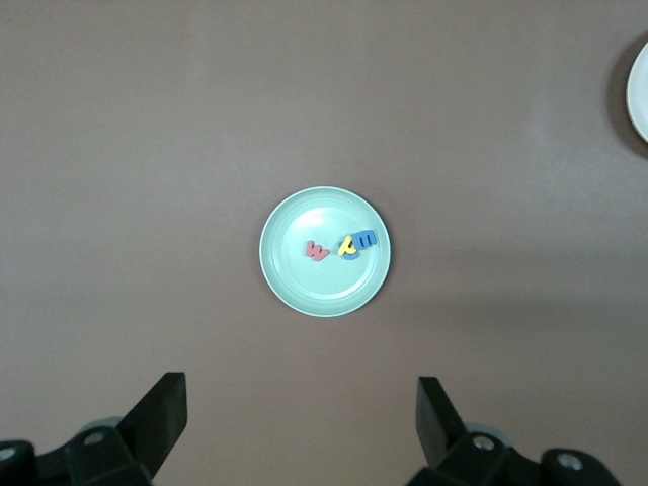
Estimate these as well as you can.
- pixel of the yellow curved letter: <346, 244>
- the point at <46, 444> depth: 0.695 m.
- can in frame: No.
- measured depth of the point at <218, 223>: 0.633 m.
